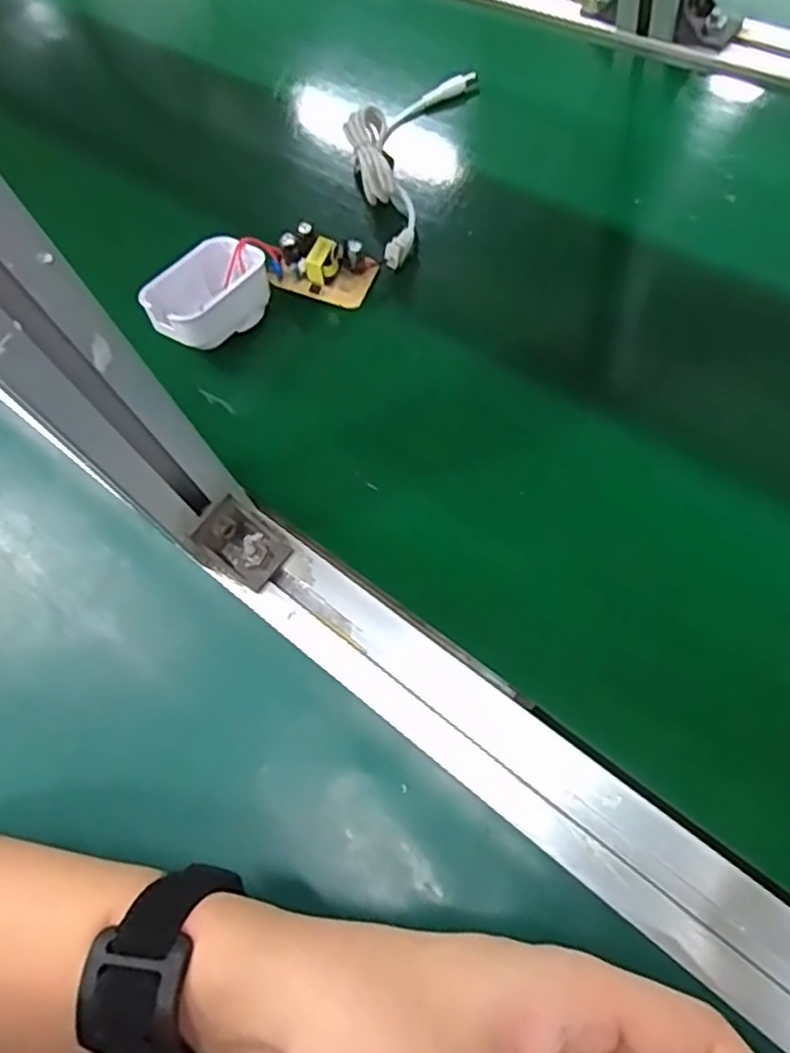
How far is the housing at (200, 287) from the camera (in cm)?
41.4
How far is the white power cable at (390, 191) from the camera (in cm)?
45.7
